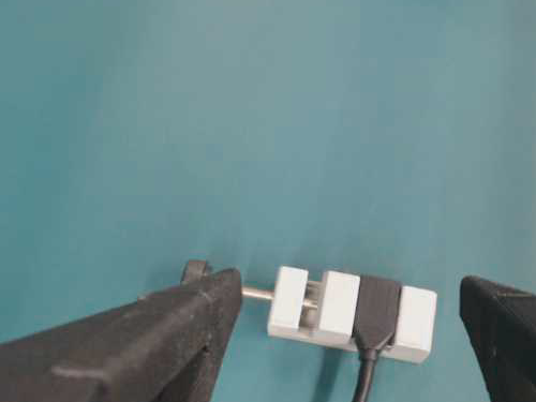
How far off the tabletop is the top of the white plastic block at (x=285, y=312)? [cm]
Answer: 2.0 cm
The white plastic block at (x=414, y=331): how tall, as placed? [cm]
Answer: 2.3 cm
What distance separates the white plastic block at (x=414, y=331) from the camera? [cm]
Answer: 27.4 cm
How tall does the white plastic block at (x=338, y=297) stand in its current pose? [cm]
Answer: 2.4 cm
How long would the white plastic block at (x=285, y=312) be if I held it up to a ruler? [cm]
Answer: 2.8 cm
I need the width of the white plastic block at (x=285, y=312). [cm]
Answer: 1.1 cm
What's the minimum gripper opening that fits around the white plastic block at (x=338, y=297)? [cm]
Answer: 1.5 cm
